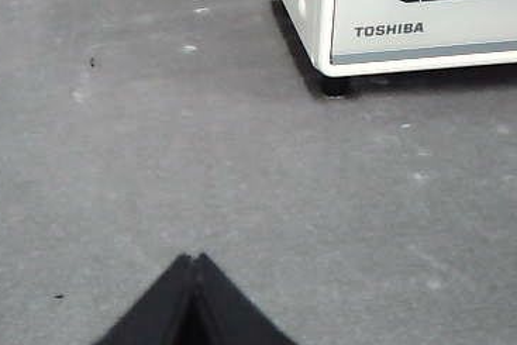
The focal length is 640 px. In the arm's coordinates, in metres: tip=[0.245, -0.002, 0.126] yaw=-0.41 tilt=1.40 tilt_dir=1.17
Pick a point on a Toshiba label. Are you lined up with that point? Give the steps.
Toshiba label: pixel (389, 31)
Spot straight below the gripper: below the picture
Offset right in the picture ≈ 0.114 m
Offset up in the picture ≈ 0.273 m
Picture right, in the arm's axes = (cos(yaw), sin(yaw)) = (cos(-0.41), sin(-0.41)) = (0.917, -0.399)
Picture up, in the arm's axes = (-sin(yaw), cos(yaw)) = (0.399, 0.917)
Move = offset right * picture right + offset up * picture up = 0.114 * (0.917, -0.399) + 0.273 * (0.399, 0.917) = (0.213, 0.205) m
Target = tip + move = (0.245, -0.002) + (0.213, 0.205) = (0.458, 0.203) m
Length of the move = sqrt(0.213^2 + 0.205^2) = 0.296 m
Lined up (within 0.02 m)? 0.296 >= 0.02, so no
